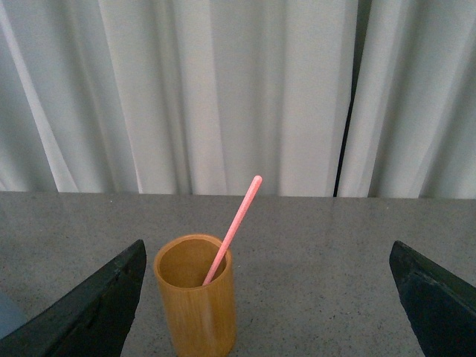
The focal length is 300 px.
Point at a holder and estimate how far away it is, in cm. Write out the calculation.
Location: (195, 312)
Opposite edges: (161, 298), (233, 293)
Size in pixels = √((233 − 161)² + (298 − 293)²) = 72 px
Real size ≈ 7.4 cm
Depth = focal length × real size ÷ size in pixels = 300 × 7.4 ÷ 72 = 30.8 cm
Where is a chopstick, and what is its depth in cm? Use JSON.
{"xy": [233, 223], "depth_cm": 30.8}
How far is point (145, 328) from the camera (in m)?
0.383
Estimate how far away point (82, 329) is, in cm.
6.6
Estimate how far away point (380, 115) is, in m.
0.560
